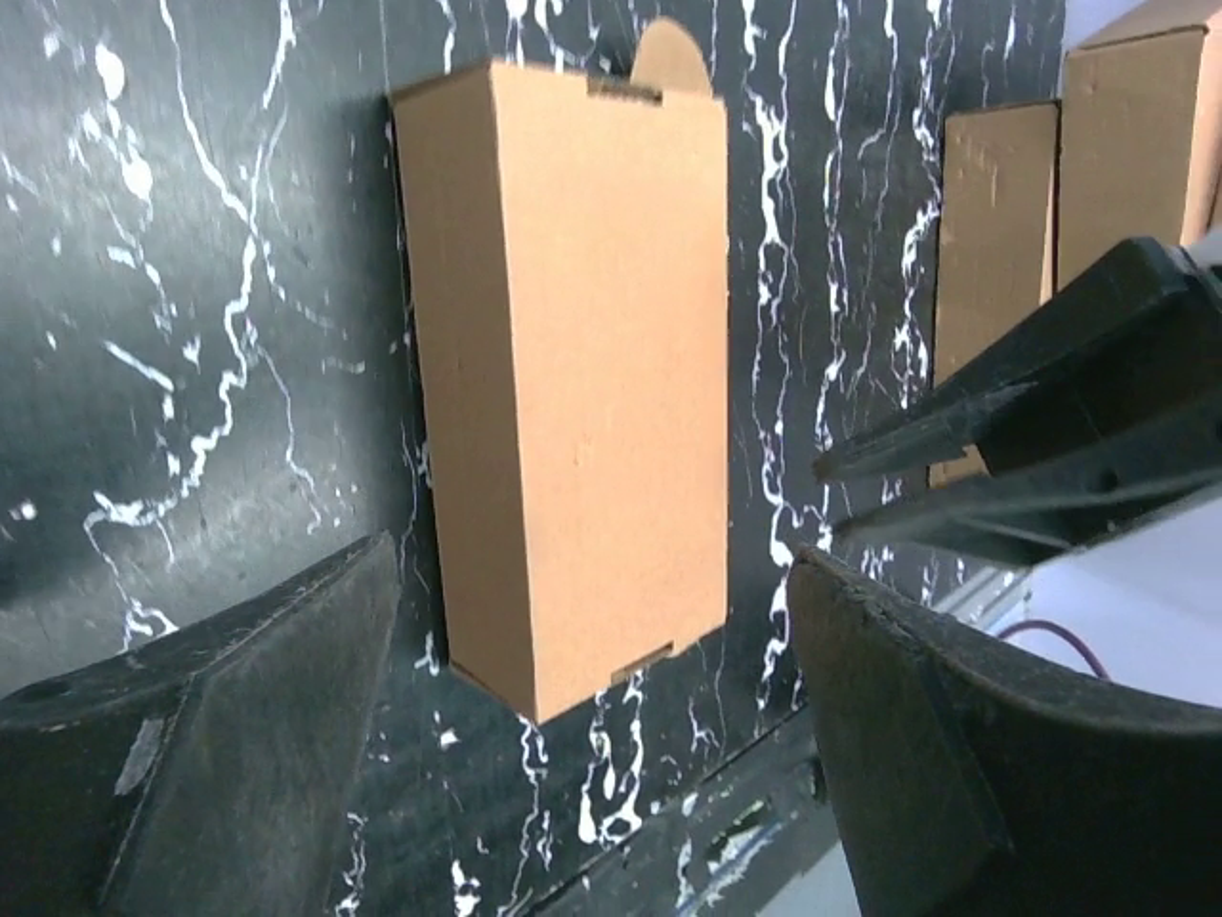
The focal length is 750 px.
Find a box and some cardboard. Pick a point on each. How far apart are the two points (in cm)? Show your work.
Box: pixel (566, 191), depth ≈ 19.6 cm
Cardboard: pixel (999, 157), depth ≈ 44.4 cm
Difference in the image plane ≈ 27.4 cm
Depth difference = 44.4 − 19.6 = 24.8 cm
Total distance = √(difference in the image plane² + depth difference²) = √(27.4² + 24.8²) = 37.0 cm
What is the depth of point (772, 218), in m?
0.350
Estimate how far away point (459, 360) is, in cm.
21.2
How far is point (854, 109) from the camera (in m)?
0.384
